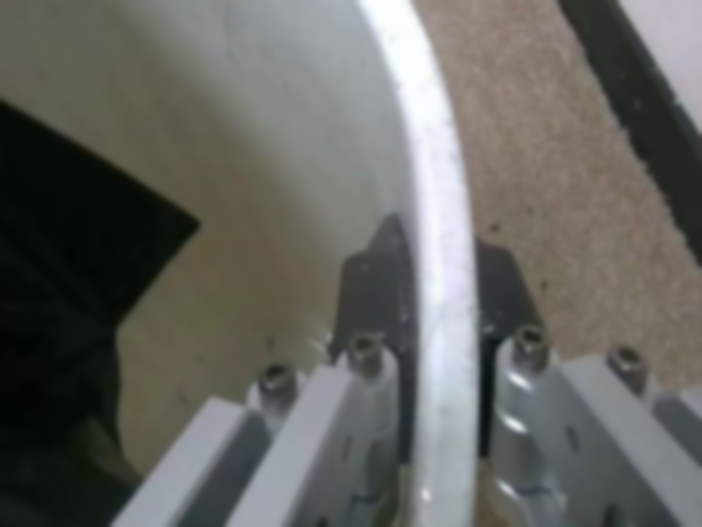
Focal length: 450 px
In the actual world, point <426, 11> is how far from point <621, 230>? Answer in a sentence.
Between point <426, 11> and point <621, 230>, the distance is 0.271 m.
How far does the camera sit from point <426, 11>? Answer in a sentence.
Relative to the camera, point <426, 11> sits at a depth of 0.487 m.
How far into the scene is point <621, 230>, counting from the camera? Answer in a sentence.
The camera sees point <621, 230> at a depth of 0.366 m.
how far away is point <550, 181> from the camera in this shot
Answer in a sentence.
Point <550, 181> appears at a camera distance of 0.392 m.
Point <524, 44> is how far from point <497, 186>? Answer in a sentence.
In the real scene, point <497, 186> and point <524, 44> are separated by 0.139 m, point to point.
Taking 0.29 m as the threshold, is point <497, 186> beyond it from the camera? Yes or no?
yes
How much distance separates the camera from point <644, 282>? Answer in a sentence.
From the look of it, point <644, 282> is 0.348 m from the camera.
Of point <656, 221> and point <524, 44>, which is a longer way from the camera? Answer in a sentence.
Of point <656, 221> and point <524, 44>, the camera is farther from point <524, 44>.
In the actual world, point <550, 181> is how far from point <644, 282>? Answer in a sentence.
The distance of point <550, 181> from point <644, 282> is about 0.100 m.
